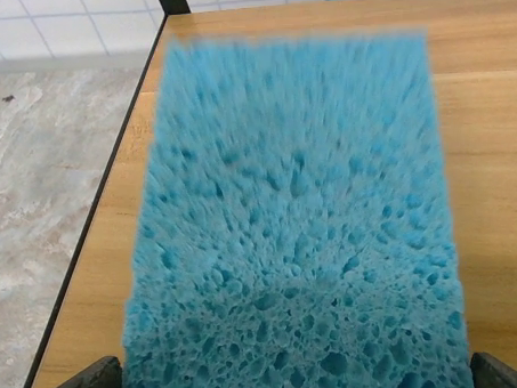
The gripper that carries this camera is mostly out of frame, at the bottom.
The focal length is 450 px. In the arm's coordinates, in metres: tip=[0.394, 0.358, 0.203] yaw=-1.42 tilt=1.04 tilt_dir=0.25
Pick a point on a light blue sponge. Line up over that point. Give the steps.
Light blue sponge: pixel (293, 261)
Going straight down, the gripper lands at: (295, 379)
Gap right in the image ≈ 0.002 m
Gap up in the image ≈ 0.024 m
Image right, in the arm's axes = (cos(yaw), sin(yaw)) = (cos(-1.42), sin(-1.42)) = (0.150, -0.989)
Image up, in the arm's axes = (-sin(yaw), cos(yaw)) = (0.989, 0.150)
Move = gap right · image right + gap up · image up = 0.002 · (0.150, -0.989) + 0.024 · (0.989, 0.150) = (0.024, 0.002) m
Target = tip + move = (0.394, 0.358) + (0.024, 0.002) = (0.418, 0.360) m
Length of the move = √(0.024² + 0.002²) = 0.024 m
Lined up before moving (within 0.02 m)? 0.024 ≥ 0.02, so no
